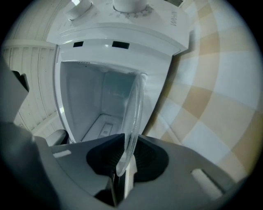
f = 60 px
**please estimate depth for the surface at x=160, y=67
Measure in metres. A rough figure will do.**
The camera is separated from the surface at x=160, y=67 by 0.09 m.

**please estimate depth for the surface at x=91, y=133
Measure in metres. A rough figure will do.**
The camera is separated from the surface at x=91, y=133 by 0.26 m.

**please estimate depth for the surface at x=131, y=63
Measure in metres. A rough figure will do.**
The camera is separated from the surface at x=131, y=63 by 0.09 m.

**please estimate depth for the surface at x=99, y=61
Measure in metres. A rough figure will do.**
The camera is separated from the surface at x=99, y=61 by 0.09 m.

